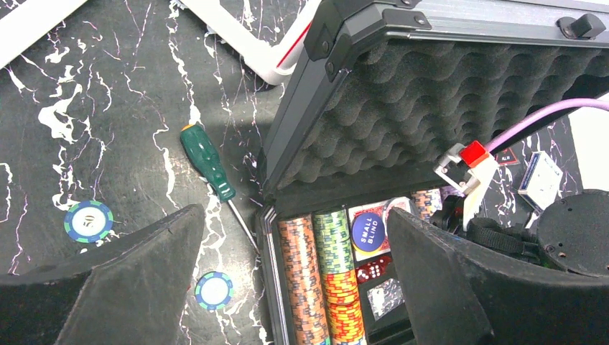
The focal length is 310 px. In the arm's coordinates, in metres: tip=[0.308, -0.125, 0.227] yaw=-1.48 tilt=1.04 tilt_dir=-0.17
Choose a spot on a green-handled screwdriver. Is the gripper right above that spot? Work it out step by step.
Green-handled screwdriver: pixel (207, 162)
Where the gripper would land: (219, 211)
Offset right in the picture ≈ -0.017 m
Offset up in the picture ≈ 0.051 m
Picture right, in the arm's axes = (cos(yaw), sin(yaw)) = (cos(-1.48), sin(-1.48)) = (0.091, -0.996)
Picture up, in the arm's axes = (-sin(yaw), cos(yaw)) = (0.996, 0.091)
Move = offset right * picture right + offset up * picture up = -0.017 * (0.091, -0.996) + 0.051 * (0.996, 0.091) = (0.049, 0.022) m
Target = tip + move = (0.308, -0.125) + (0.049, 0.022) = (0.357, -0.103) m
Length of the move = sqrt(0.049^2 + 0.022^2) = 0.054 m
Lined up (within 0.02 m)? 0.054 >= 0.02, so no
